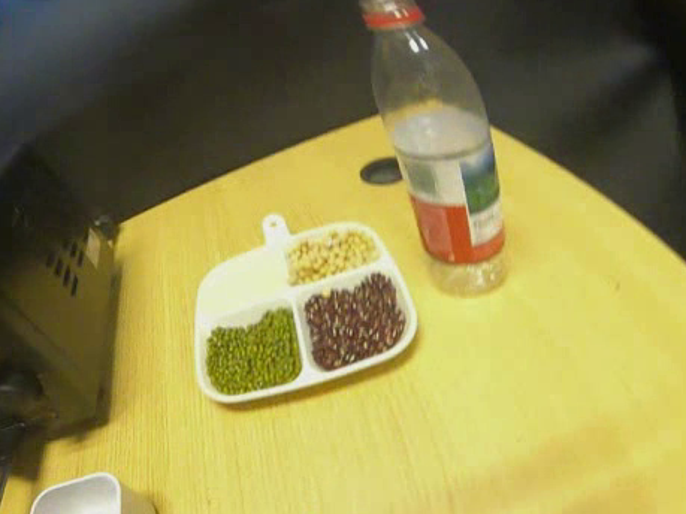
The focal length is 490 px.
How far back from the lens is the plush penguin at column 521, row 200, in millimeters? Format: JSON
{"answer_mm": null}
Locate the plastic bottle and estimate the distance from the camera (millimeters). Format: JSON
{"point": [440, 163], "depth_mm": 249}
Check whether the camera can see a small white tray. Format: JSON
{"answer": true}
